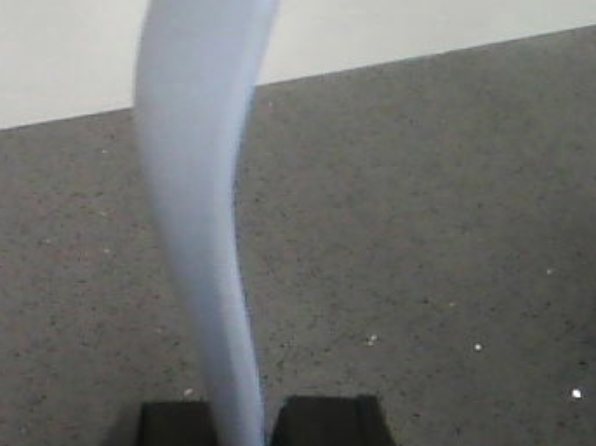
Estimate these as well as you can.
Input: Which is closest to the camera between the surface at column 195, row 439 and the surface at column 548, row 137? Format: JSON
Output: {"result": "surface at column 195, row 439"}
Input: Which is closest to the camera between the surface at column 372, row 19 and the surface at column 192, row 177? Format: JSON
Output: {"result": "surface at column 192, row 177"}
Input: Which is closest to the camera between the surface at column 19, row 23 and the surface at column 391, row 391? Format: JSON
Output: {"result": "surface at column 391, row 391"}
